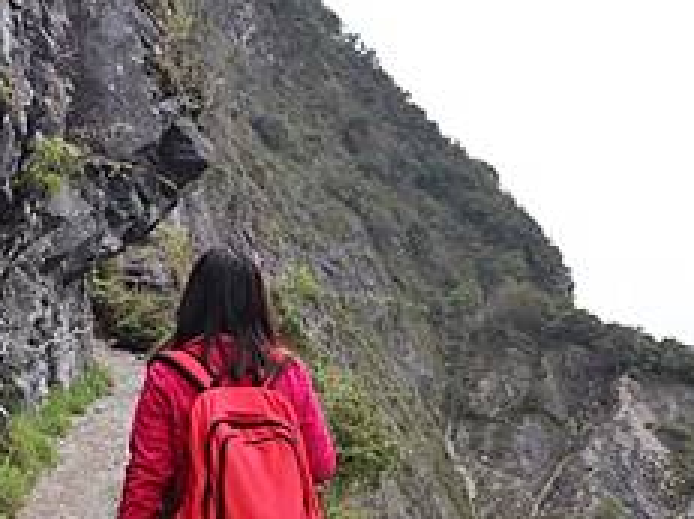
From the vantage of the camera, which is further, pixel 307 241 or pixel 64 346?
pixel 307 241

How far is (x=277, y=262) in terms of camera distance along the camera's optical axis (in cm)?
4850

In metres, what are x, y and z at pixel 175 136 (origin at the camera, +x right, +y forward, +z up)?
(-2.10, 16.95, 1.51)

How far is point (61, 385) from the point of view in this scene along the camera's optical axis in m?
15.2

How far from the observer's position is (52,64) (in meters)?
13.4

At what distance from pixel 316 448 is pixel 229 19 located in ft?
244

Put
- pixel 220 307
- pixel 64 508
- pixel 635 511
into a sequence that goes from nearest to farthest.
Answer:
pixel 220 307 < pixel 64 508 < pixel 635 511

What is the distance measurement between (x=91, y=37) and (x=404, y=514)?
23.7 metres

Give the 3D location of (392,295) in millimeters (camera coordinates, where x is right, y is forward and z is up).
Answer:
(2392, 69233, -1908)

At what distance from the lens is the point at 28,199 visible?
11.6 m

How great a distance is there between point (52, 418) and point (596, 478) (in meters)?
46.7

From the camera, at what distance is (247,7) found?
3175 inches

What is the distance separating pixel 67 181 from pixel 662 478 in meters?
48.9

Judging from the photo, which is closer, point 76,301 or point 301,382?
point 301,382

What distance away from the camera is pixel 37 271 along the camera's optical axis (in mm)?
14339

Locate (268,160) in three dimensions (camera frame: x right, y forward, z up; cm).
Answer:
(-359, 6341, 459)

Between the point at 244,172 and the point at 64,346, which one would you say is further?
the point at 244,172

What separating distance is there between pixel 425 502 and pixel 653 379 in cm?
2533

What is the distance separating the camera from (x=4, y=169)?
29.4 feet

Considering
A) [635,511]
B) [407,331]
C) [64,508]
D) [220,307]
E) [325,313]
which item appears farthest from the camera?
[407,331]

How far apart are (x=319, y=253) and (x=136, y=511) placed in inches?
2181

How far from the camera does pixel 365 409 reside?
48.9 ft

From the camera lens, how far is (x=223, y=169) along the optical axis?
46386 mm
